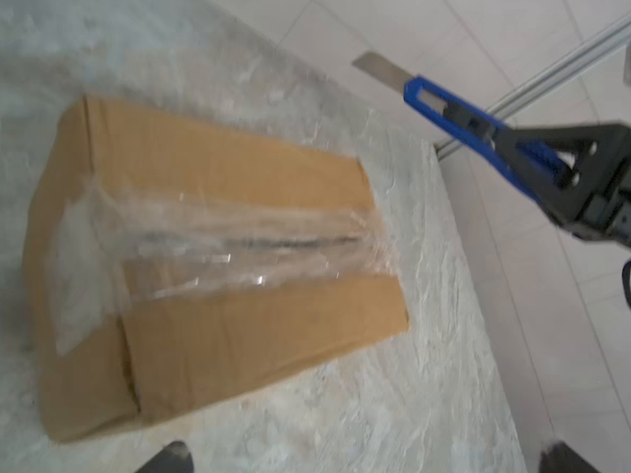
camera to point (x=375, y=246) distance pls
25.1 cm
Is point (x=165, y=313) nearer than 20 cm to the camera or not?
Yes
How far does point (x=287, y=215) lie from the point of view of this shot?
20.9 cm
